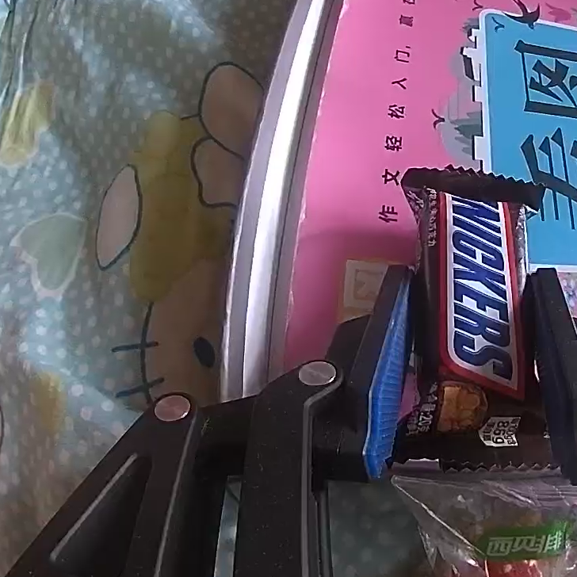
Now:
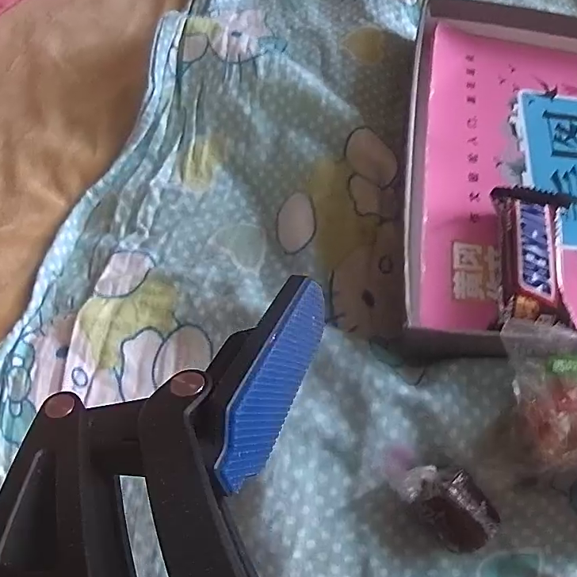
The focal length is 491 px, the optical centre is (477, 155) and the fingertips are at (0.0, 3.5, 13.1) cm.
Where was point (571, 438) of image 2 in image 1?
out of view
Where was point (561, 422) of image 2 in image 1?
out of view
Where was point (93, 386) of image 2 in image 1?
out of view
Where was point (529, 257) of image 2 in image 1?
[467, 303]
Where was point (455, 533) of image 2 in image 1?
out of view
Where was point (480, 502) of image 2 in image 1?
out of view
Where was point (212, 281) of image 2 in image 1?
[2, 310]
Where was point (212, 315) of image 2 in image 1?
out of view
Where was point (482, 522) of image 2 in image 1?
out of view
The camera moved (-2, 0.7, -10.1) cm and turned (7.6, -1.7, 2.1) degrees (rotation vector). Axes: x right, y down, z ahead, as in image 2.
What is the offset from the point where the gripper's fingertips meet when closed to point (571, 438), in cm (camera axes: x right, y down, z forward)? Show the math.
Same point in image 1: out of view, so can't triangulate
Depth: about 15.3 cm
Right of the camera: about 3.4 cm
Down from the camera: about 10.2 cm
Offset = (right, down, depth) - fingertips = (3.4, 10.2, 15.3) - (0.0, 3.5, 13.1) = (3.4, 6.7, 2.2) cm
Would closing now pinch that exact spot? no
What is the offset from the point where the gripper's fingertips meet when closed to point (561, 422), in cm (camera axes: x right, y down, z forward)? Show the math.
Same point in image 1: out of view, so can't triangulate
Depth: about 15.5 cm
Right of the camera: about 3.0 cm
Down from the camera: about 9.5 cm
Offset = (right, down, depth) - fingertips = (3.0, 9.5, 15.5) - (0.0, 3.5, 13.1) = (3.0, 6.0, 2.4) cm
Would closing now pinch that exact spot? no
